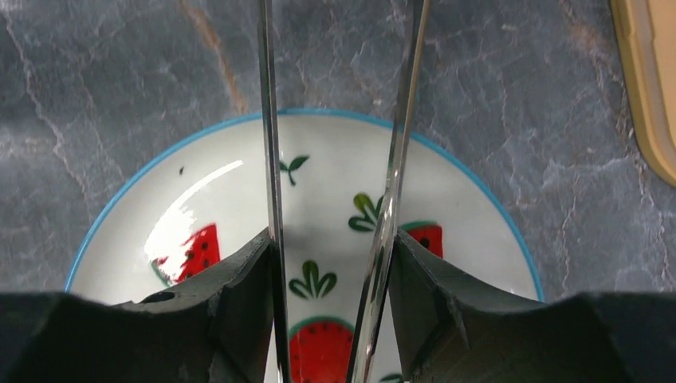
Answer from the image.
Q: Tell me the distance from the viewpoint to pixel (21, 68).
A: approx. 16 cm
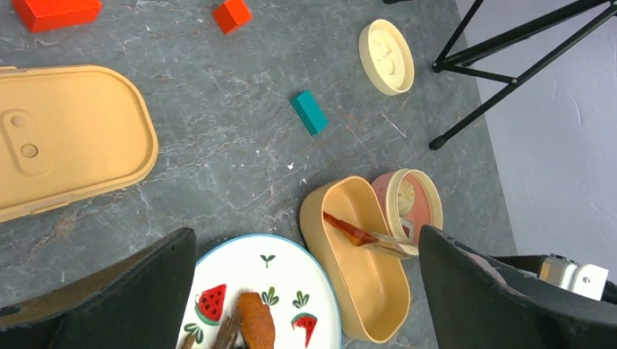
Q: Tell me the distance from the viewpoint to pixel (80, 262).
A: approx. 29 cm
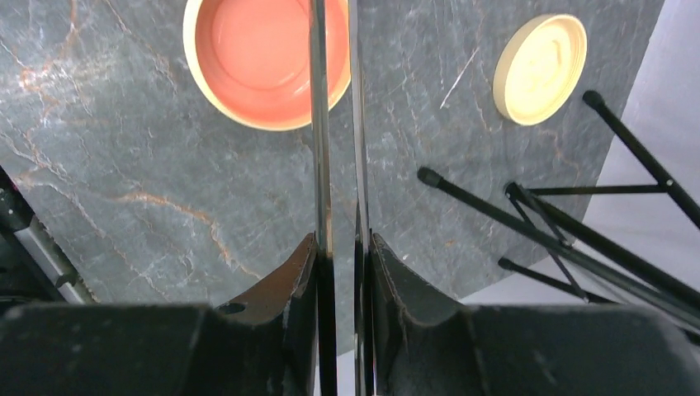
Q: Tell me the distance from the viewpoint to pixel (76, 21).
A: approx. 22 cm
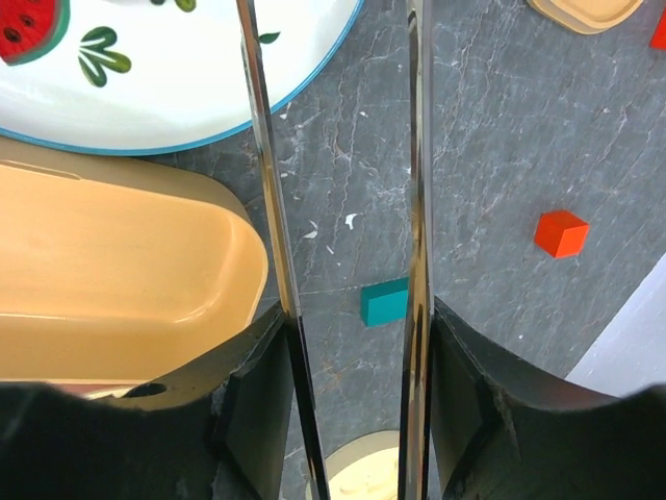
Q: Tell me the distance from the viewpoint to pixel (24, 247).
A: approx. 21 cm
